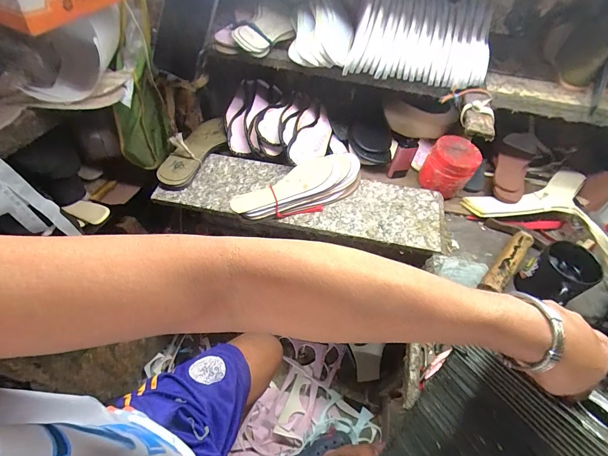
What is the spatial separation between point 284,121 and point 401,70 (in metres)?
0.25

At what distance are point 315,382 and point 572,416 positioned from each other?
0.86 meters

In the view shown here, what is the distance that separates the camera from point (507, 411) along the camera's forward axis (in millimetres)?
290

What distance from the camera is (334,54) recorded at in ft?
2.33

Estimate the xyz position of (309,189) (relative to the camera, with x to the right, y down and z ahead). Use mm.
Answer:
(11, -76, 618)

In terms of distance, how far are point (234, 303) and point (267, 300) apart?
0.02m

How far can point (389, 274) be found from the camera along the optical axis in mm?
238

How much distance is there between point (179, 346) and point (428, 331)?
103.7 cm

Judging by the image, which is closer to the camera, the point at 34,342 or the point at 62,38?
the point at 34,342

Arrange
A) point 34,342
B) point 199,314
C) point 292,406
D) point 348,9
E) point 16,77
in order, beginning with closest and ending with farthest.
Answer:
point 34,342 < point 199,314 < point 16,77 < point 348,9 < point 292,406

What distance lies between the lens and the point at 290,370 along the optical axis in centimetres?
102.6

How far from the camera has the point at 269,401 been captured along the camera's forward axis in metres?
0.98

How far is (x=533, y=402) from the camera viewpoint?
0.28 m

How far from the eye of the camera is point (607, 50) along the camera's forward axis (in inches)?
21.55

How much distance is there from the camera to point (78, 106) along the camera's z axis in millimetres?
558

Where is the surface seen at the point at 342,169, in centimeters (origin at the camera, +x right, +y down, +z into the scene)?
(7.8, -11.8, 64.1)

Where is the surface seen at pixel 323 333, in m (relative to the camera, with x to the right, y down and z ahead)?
(0.015, 0.082, 0.243)

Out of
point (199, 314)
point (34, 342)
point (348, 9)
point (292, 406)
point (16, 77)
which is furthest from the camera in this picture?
point (292, 406)

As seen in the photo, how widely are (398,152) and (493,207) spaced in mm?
230

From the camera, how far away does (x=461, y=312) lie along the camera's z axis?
0.24 meters

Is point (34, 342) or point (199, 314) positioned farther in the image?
point (199, 314)

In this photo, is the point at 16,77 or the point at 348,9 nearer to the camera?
the point at 16,77

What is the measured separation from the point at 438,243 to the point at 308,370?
68.4 cm
